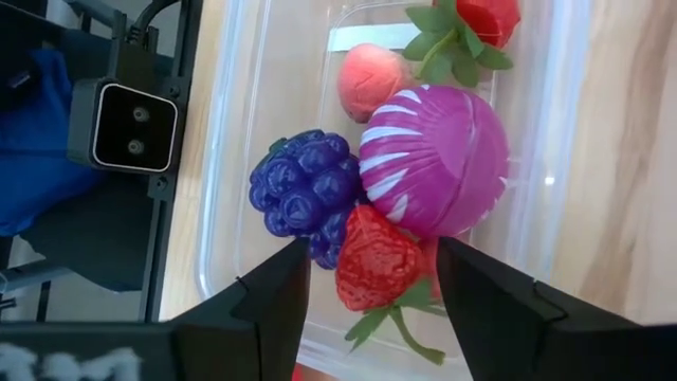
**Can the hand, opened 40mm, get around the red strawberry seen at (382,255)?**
yes

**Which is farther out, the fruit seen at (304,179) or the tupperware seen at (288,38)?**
That would be the tupperware.

